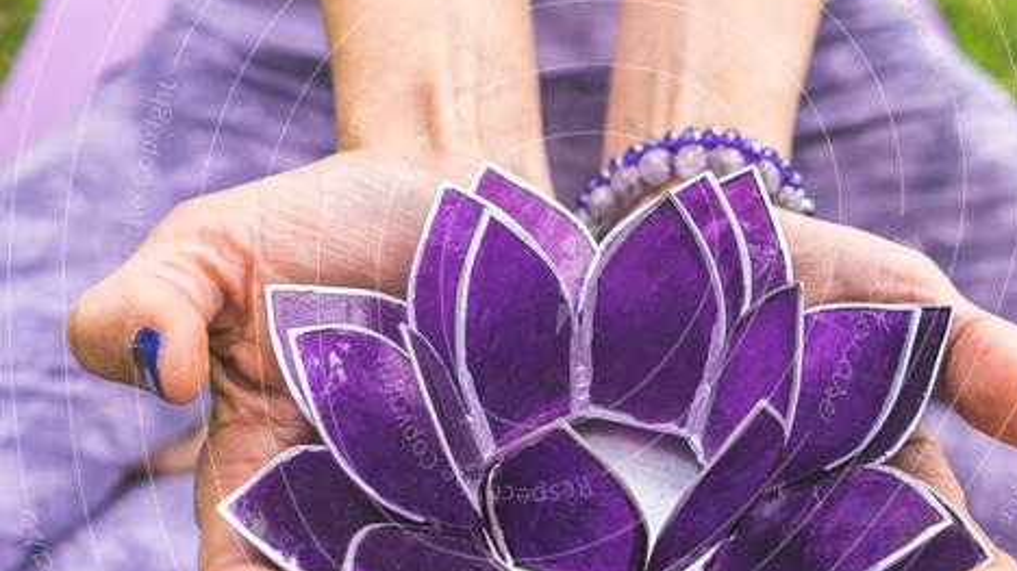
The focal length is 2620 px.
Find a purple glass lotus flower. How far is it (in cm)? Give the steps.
Pixel: (611, 467)
Edges: (266, 467), (970, 526)
Apparent span = √((970 − 266)² + (526 − 467)²) = 706 px
Actual span ≈ 17.3 cm
Depth = focal length × actual span / apparent span = 2620 × 17.3 / 706 = 64.2 cm
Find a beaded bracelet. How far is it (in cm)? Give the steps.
Pixel: (685, 163)
Edges: (583, 187), (787, 161)
Apparent span = √((787 − 583)² + (187 − 161)²) = 206 px
Actual span ≈ 5.7 cm
Depth = focal length × actual span / apparent span = 2620 × 5.7 / 206 = 72.5 cm
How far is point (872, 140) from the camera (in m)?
0.836
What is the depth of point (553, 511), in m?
0.632
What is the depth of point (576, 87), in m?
0.841
